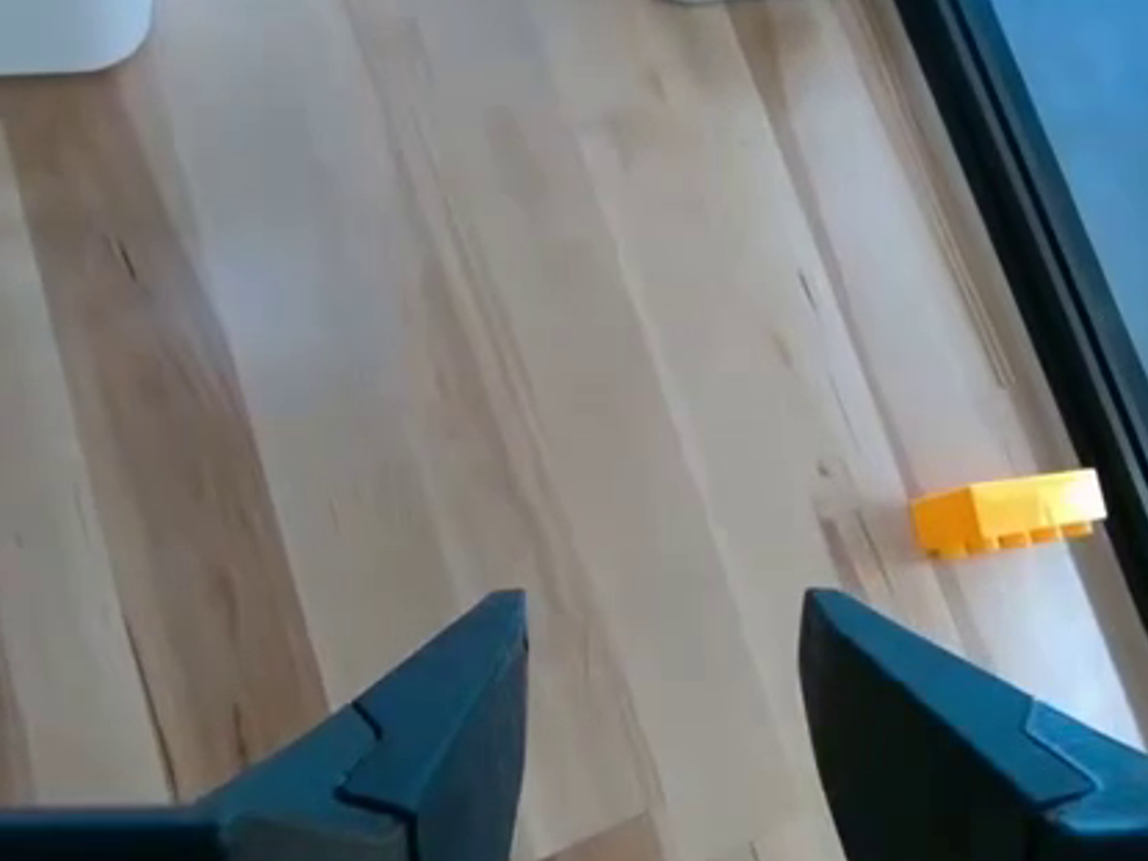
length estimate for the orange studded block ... 7.2 centimeters
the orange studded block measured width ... 2.5 centimeters
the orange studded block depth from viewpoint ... 31.5 centimeters
